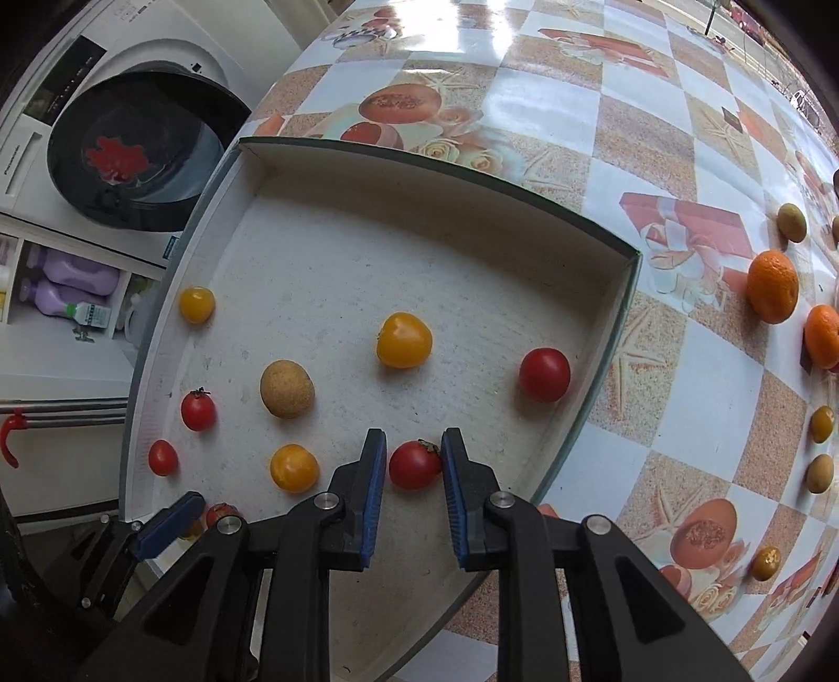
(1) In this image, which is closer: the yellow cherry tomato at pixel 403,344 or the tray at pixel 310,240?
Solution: The yellow cherry tomato.
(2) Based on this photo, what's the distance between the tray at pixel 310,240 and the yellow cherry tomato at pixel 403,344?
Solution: Around 3.2 inches.
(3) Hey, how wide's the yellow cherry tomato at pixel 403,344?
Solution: Around 0.8 inches.
